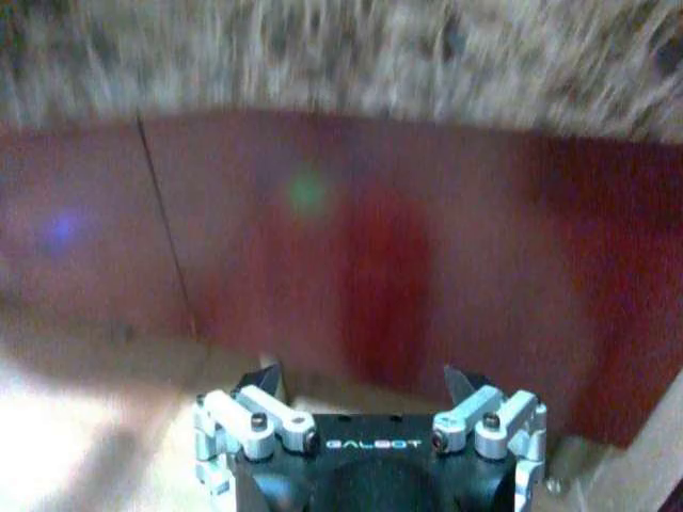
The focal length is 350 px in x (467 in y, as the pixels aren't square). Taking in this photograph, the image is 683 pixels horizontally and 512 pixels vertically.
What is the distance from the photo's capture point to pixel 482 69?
1.038ft

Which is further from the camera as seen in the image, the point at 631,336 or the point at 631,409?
the point at 631,409

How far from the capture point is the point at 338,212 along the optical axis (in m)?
0.45

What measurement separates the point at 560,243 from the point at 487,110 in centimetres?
16.4

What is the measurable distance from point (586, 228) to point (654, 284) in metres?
0.11

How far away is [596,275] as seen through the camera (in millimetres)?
416

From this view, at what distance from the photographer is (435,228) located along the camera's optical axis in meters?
0.44

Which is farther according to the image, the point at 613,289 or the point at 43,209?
the point at 43,209

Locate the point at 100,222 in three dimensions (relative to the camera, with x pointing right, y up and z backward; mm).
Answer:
(-426, 55, -601)

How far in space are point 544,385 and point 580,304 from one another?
117 millimetres

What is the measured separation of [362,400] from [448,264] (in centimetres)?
42.3

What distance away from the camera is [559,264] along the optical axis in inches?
16.45

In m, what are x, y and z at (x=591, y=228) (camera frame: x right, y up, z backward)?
(0.278, 0.030, -0.388)

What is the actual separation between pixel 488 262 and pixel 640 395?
26.9cm

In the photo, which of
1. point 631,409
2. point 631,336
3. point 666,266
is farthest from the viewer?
point 631,409

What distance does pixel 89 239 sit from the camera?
63.9cm

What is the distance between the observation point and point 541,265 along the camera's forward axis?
42.4 centimetres

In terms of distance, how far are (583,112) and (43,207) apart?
83.7cm

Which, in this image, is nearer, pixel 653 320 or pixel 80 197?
pixel 653 320

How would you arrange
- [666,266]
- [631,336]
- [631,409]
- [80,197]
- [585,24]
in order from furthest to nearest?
1. [80,197]
2. [631,409]
3. [631,336]
4. [666,266]
5. [585,24]

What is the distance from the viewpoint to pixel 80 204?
1.976 feet

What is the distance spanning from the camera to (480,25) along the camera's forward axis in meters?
0.30

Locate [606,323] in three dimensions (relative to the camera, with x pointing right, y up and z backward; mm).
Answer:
(336, -57, -443)
